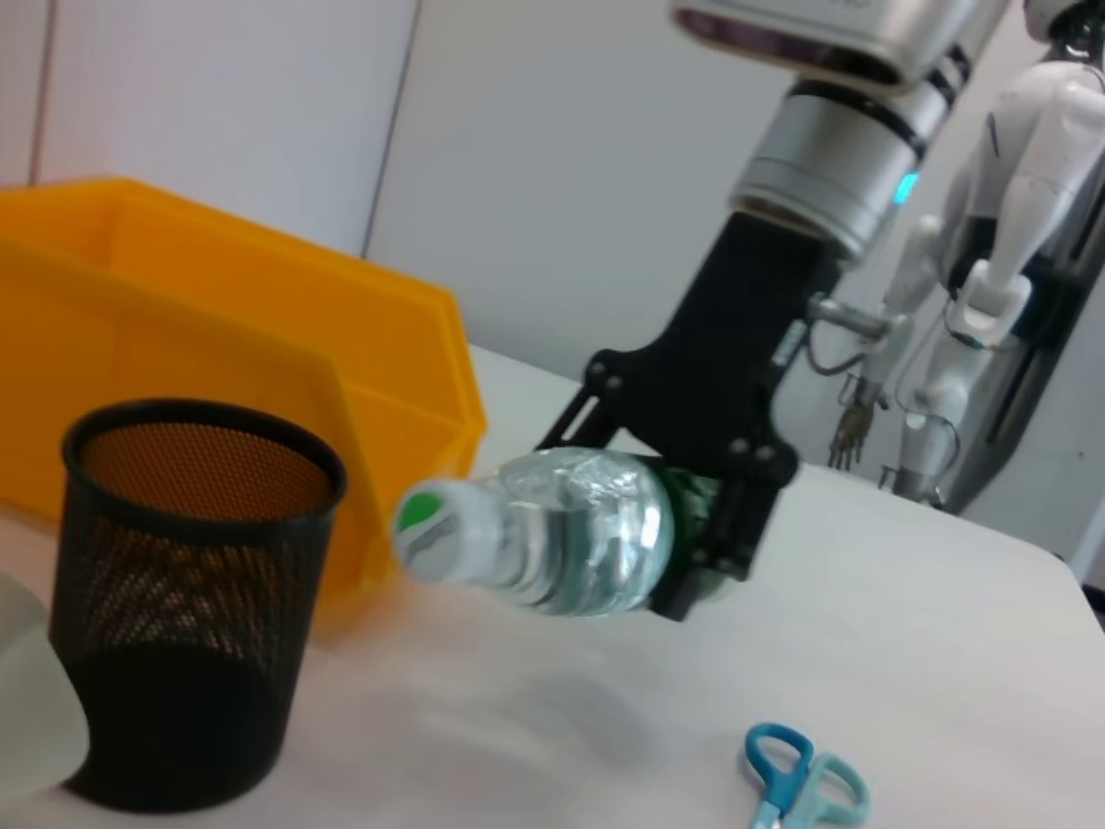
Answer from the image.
A gripper closing on the bottle needs an opening of about 5.5 cm.
In terms of distance to the camera, between the holder and the yellow trash can the larger belongs to the yellow trash can.
